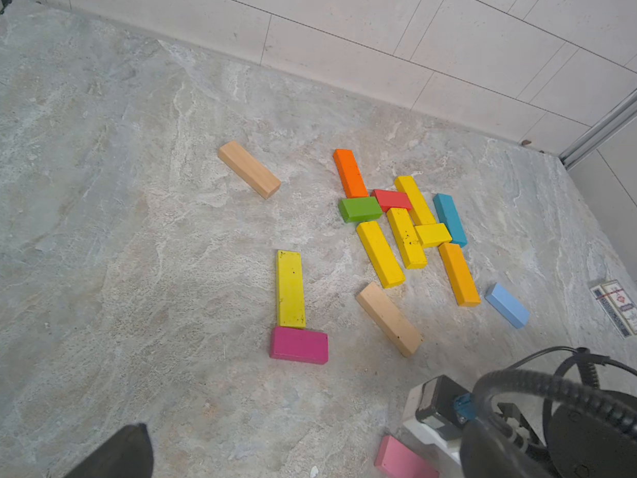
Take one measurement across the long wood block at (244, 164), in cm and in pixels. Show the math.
Physical span ≈ 8.9 cm
Edges: (223, 145), (275, 192)
Span in pixels = √((275 - 223)² + (192 - 145)²) = 70 px
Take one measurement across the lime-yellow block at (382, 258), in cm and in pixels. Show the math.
Physical span ≈ 8.8 cm
Edges: (365, 222), (396, 286)
Span in pixels = √((396 - 365)² + (286 - 222)²) = 71 px
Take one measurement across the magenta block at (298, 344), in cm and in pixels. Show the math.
Physical span ≈ 5.8 cm
Edges: (272, 341), (327, 349)
Span in pixels = √((327 - 272)² + (349 - 341)²) = 56 px
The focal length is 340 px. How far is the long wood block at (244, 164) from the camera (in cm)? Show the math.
Distance = focal length · physical span / span in pixels = 340 · 8.9 / 70 = 43.2 cm
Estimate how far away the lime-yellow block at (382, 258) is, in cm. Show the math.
Distance = focal length · physical span / span in pixels = 340 · 8.8 / 71 = 42.1 cm
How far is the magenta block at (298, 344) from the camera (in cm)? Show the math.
Distance = focal length · physical span / span in pixels = 340 · 5.8 / 56 = 35.2 cm
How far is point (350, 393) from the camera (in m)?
0.353
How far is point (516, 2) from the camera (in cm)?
55.9
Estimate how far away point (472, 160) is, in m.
0.652
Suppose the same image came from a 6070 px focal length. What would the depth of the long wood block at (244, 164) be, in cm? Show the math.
Distance = focal length · physical span / span in pixels = 6070 · 8.9 / 70 = 771.8 cm
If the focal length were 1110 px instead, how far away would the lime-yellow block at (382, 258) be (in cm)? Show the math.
Distance = focal length · physical span / span in pixels = 1110 · 8.8 / 71 = 137.6 cm
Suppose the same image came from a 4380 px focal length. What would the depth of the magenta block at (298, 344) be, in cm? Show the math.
Distance = focal length · physical span / span in pixels = 4380 · 5.8 / 56 = 453.6 cm
